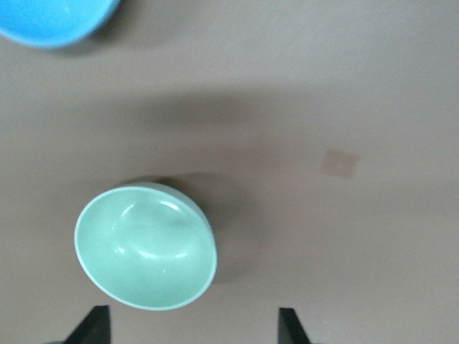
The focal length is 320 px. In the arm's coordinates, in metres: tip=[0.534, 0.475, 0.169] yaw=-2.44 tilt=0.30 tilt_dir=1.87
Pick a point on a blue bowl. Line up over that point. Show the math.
Blue bowl: pixel (44, 24)
Where the gripper would land: (226, 192)
Gap right in the picture: about -0.150 m
Gap up in the picture: about 0.153 m
Picture right, in the arm's axes = (cos(yaw), sin(yaw)) = (cos(-2.44), sin(-2.44)) = (-0.764, -0.645)
Picture up, in the arm's axes = (-sin(yaw), cos(yaw)) = (0.645, -0.764)
Move = gap right * picture right + gap up * picture up = -0.150 * (-0.764, -0.645) + 0.153 * (0.645, -0.764) = (0.213, -0.020) m
Target = tip + move = (0.534, 0.475) + (0.213, -0.020) = (0.747, 0.455) m
Distance to move = sqrt(0.213^2 + (-0.020)^2) = 0.214 m
Lined up before moving (within 0.02 m)? 0.214 >= 0.02, so no
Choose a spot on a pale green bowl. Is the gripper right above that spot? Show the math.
Pale green bowl: pixel (145, 244)
Where the gripper would land: (226, 192)
Gap right in the picture: about -0.085 m
Gap up in the picture: about -0.054 m
Picture right, in the arm's axes = (cos(yaw), sin(yaw)) = (cos(-2.44), sin(-2.44)) = (-0.764, -0.645)
Picture up, in the arm's axes = (-sin(yaw), cos(yaw)) = (0.645, -0.764)
Move = gap right * picture right + gap up * picture up = -0.085 * (-0.764, -0.645) + (-0.054) * (0.645, -0.764) = (0.030, 0.096) m
Target = tip + move = (0.534, 0.475) + (0.030, 0.096) = (0.564, 0.571) m
Distance to move = sqrt(0.030^2 + 0.096^2) = 0.101 m
Lined up (within 0.02 m)? 0.101 >= 0.02, so no
